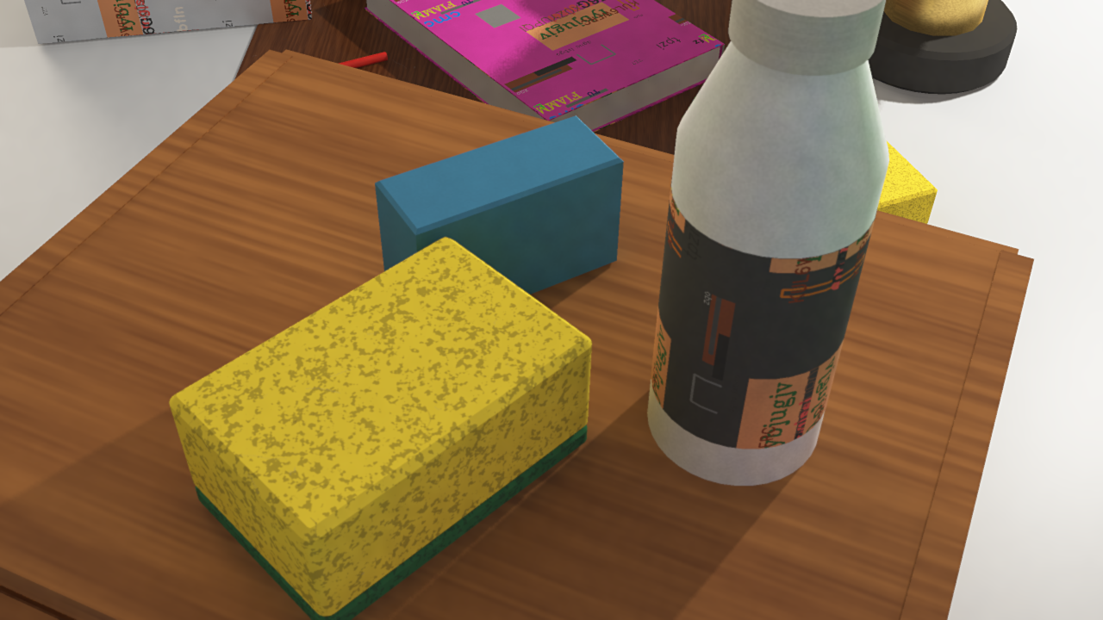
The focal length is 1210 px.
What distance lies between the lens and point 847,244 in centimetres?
26.3

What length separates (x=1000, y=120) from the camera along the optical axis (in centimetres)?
86.1

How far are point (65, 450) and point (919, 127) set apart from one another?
680 mm

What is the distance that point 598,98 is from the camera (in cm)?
82.3

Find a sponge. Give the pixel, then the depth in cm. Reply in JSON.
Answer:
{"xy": [385, 425], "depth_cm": 27.6}

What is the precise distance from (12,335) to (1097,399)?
1.835 ft

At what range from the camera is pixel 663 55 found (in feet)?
2.833

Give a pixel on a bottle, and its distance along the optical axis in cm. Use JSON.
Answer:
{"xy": [767, 238], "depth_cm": 25.7}

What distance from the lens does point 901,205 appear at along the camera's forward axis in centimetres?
73.9

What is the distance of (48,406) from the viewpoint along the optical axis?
13.03 inches

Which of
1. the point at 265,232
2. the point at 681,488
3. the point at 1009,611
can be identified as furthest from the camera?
the point at 1009,611

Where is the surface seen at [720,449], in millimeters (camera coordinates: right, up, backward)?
(43, -35, -306)

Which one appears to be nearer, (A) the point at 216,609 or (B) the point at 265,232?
(A) the point at 216,609

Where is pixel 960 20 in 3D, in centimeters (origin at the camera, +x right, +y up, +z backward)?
(29.4, 20.8, -86.8)

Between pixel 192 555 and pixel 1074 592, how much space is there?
446 millimetres

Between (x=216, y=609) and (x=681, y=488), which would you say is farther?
(x=681, y=488)

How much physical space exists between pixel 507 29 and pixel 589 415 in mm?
603

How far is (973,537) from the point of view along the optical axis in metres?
0.600

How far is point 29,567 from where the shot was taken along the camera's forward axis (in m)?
0.293
